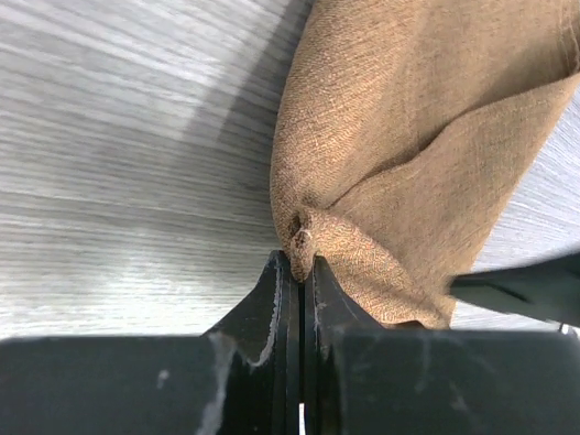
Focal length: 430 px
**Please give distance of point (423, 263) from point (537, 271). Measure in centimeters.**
About 6.5 cm.

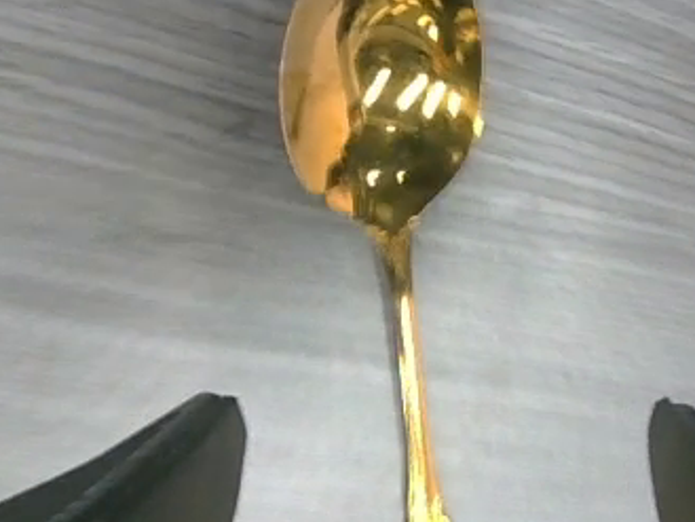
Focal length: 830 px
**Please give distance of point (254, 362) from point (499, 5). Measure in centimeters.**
About 9.7 cm.

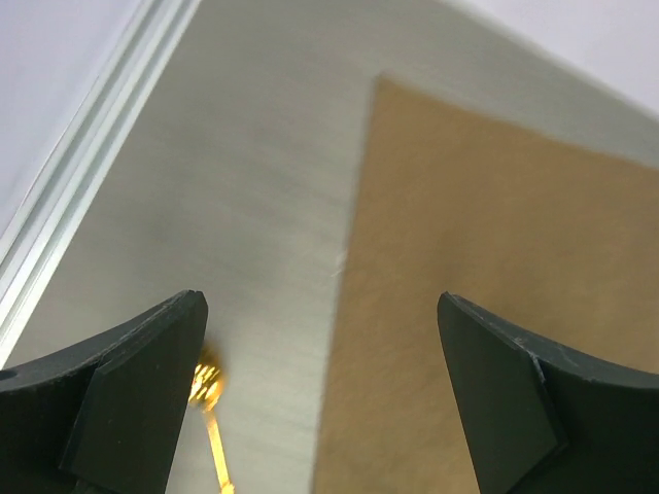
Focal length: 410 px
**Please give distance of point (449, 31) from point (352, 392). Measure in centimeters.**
About 44.5 cm.

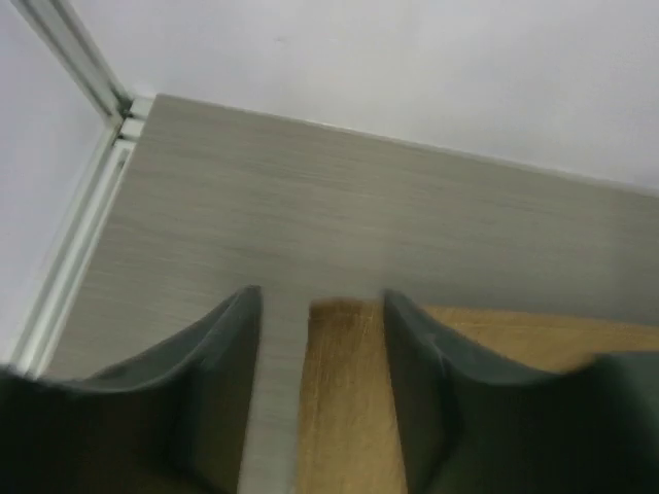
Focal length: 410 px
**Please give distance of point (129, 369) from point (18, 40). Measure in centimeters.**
About 41.0 cm.

